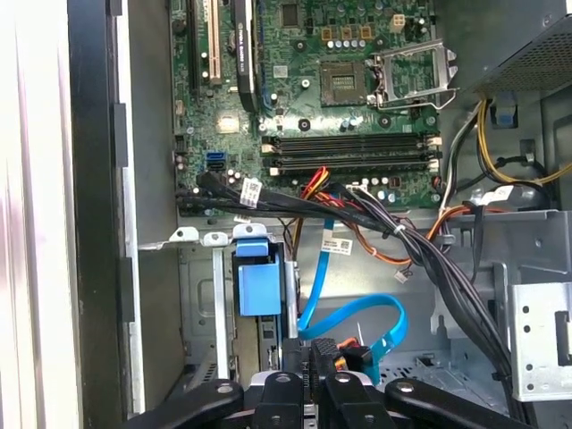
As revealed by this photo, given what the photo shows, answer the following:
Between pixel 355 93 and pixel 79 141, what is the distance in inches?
9.57

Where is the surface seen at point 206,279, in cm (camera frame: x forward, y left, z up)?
(33.8, 7.4, -5.8)

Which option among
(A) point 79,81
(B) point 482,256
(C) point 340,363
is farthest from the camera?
(B) point 482,256

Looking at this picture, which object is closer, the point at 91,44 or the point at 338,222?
the point at 91,44

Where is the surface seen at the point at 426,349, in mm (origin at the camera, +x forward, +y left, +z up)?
(340, -138, -126)

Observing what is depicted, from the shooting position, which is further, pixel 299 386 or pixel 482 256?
pixel 482 256

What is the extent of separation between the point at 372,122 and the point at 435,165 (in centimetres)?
6.9

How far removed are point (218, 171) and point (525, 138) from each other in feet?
0.973

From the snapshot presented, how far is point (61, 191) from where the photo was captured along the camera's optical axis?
1.126ft

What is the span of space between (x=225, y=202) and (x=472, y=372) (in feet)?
0.811

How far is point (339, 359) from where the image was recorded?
0.137 meters

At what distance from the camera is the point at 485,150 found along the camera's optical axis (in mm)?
304

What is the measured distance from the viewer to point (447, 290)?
22.9 centimetres

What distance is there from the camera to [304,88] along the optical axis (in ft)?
1.080

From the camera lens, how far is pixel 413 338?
34.1 centimetres

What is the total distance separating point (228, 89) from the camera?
32.7 cm

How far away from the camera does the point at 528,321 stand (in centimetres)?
18.3

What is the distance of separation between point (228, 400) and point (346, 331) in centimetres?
26.1

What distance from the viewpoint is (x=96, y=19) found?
0.169 meters

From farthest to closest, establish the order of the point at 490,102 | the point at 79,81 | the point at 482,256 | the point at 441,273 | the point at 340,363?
the point at 490,102, the point at 482,256, the point at 441,273, the point at 79,81, the point at 340,363

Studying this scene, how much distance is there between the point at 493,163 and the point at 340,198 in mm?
175

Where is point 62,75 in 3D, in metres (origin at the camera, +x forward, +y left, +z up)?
(0.346, 0.219, 0.141)

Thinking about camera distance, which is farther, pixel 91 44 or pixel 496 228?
pixel 496 228
